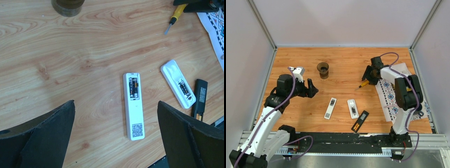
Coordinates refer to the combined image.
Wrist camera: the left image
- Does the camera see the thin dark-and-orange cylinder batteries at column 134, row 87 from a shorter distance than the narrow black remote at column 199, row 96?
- Yes
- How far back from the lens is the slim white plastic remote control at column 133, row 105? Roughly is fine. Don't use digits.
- Thirty-three centimetres
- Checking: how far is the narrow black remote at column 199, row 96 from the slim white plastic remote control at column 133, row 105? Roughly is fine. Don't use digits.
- Twenty-one centimetres
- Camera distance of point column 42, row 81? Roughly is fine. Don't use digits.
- Thirty centimetres
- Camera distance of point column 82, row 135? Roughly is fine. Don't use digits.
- Thirty-one centimetres
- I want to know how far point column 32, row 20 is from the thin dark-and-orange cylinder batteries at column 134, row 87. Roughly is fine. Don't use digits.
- Twenty-five centimetres
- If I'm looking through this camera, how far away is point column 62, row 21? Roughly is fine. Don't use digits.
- Thirty-two centimetres
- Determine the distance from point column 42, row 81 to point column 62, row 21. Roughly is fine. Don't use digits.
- Thirteen centimetres
